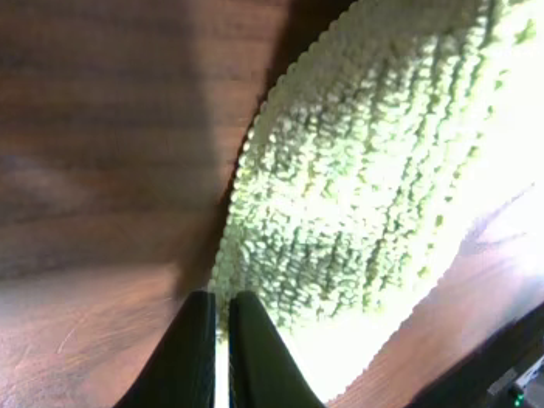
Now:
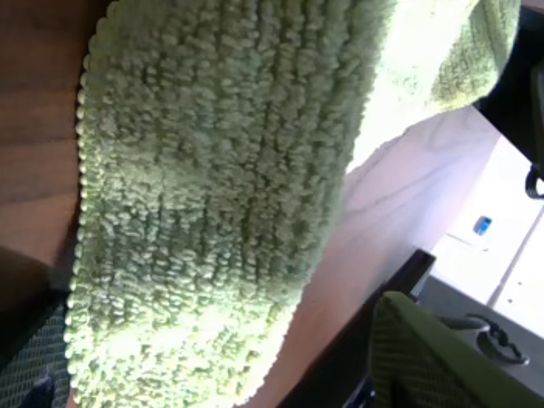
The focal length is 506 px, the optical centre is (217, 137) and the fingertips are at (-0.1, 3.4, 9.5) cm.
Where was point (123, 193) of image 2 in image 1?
[264, 222]
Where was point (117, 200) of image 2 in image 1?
[257, 230]
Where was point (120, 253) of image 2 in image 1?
[252, 279]
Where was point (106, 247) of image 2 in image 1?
[240, 271]
